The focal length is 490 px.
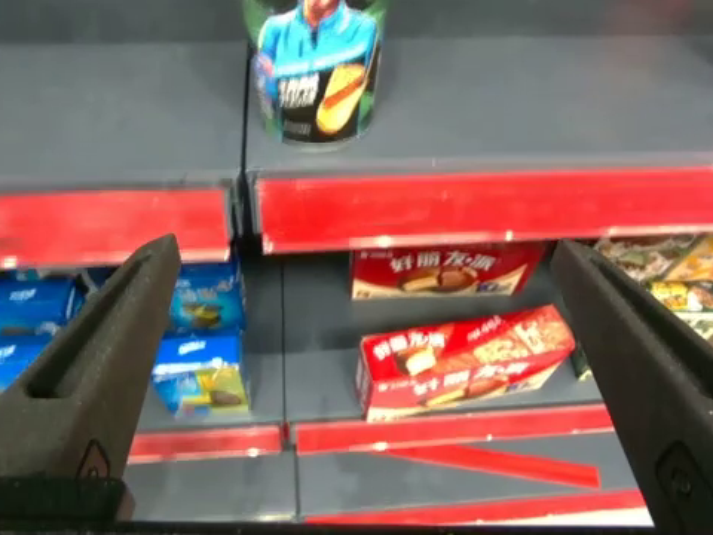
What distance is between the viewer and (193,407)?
538 millimetres

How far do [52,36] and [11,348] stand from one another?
12.08 inches

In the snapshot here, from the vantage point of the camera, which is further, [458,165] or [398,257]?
[398,257]

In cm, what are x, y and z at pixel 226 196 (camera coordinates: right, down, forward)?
(-7.0, -3.8, 25.6)

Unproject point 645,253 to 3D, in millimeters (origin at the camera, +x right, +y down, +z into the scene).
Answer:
(339, -17, 584)

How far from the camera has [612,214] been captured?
0.288 meters

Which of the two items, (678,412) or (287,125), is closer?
(678,412)

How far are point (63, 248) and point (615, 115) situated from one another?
33.3cm

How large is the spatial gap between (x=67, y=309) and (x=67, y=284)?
0.028 meters

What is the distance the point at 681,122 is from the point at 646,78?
45 millimetres

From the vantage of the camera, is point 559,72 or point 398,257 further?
point 398,257

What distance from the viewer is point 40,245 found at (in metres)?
0.258

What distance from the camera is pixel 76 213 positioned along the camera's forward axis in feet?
0.827

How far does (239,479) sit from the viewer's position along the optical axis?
0.708 m

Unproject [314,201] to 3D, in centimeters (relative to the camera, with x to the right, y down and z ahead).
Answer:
(-2.3, -3.6, 26.2)

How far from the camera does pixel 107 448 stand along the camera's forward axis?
81 mm

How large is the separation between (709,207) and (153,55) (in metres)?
0.361

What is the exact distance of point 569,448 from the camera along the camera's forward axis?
84.6 cm

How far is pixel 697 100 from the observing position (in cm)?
31.3

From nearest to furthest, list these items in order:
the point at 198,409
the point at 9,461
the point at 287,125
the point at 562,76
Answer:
the point at 9,461 < the point at 287,125 < the point at 562,76 < the point at 198,409

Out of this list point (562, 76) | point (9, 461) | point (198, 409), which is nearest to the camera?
point (9, 461)

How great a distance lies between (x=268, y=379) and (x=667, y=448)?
535mm

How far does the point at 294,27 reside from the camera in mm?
220
